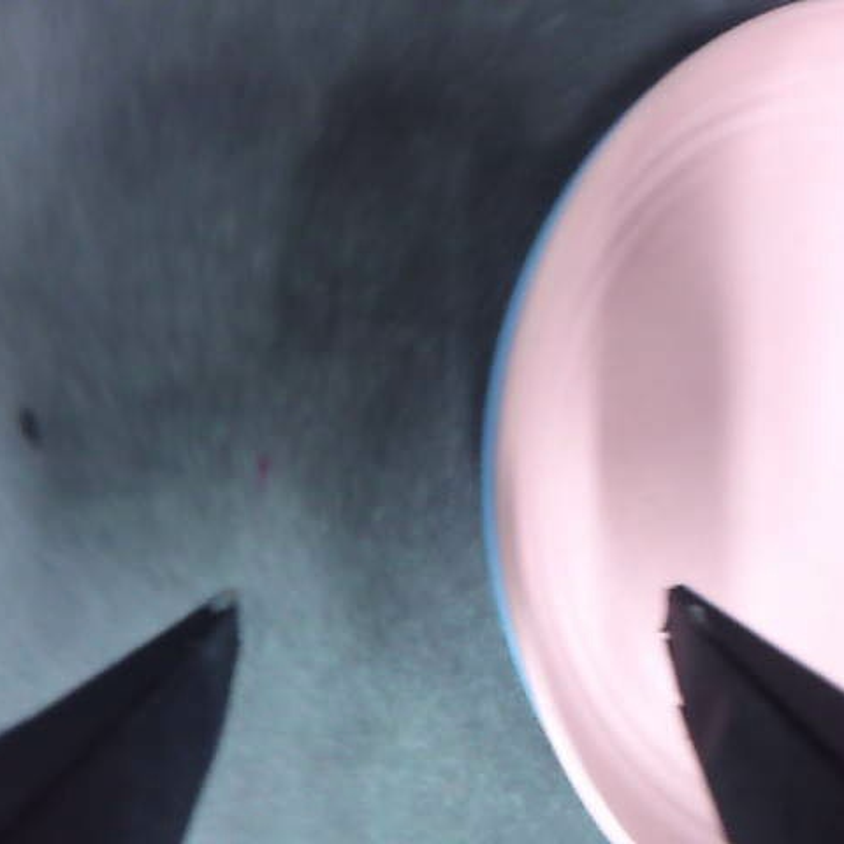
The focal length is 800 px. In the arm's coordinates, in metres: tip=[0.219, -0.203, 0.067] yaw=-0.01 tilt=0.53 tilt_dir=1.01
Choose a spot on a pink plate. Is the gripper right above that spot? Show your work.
Pink plate: pixel (748, 403)
Where the gripper would land: (393, 581)
Offset right in the picture ~ 0.084 m
Offset up in the picture ~ 0.040 m
Picture right, in the arm's axes = (cos(yaw), sin(yaw)) = (cos(-0.01), sin(-0.01)) = (1.000, -0.010)
Picture up, in the arm's axes = (-sin(yaw), cos(yaw)) = (0.010, 1.000)
Move = offset right * picture right + offset up * picture up = 0.084 * (1.000, -0.010) + 0.040 * (0.010, 1.000) = (0.084, 0.039) m
New position = tip + move = (0.219, -0.203) + (0.084, 0.039) = (0.303, -0.164) m
Distance to move = sqrt(0.084**2 + 0.039**2) = 0.093 m
Lined up (within 0.02 m)? 0.093 >= 0.02, so no
